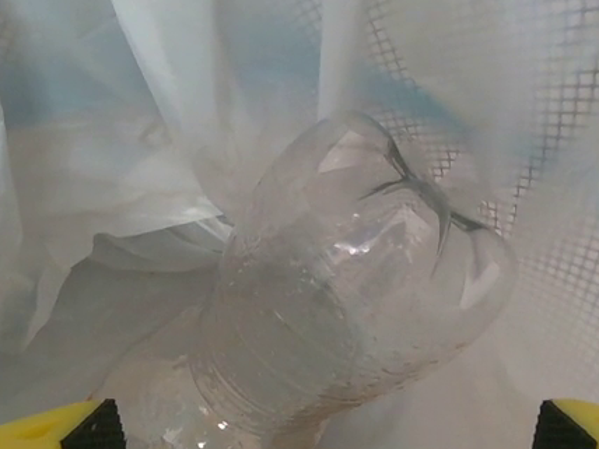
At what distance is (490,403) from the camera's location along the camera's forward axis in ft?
0.992

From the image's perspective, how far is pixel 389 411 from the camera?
0.294 metres

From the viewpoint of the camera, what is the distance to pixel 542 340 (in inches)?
12.36

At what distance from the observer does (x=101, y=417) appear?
8.9 centimetres

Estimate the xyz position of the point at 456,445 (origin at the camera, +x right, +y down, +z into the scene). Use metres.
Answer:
(0.085, 0.120, 0.294)

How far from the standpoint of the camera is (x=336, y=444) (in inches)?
11.27

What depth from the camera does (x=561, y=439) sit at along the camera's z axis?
82 millimetres

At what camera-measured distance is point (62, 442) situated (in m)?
0.078

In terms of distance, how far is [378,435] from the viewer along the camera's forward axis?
290 millimetres

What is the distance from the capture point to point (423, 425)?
29.4cm
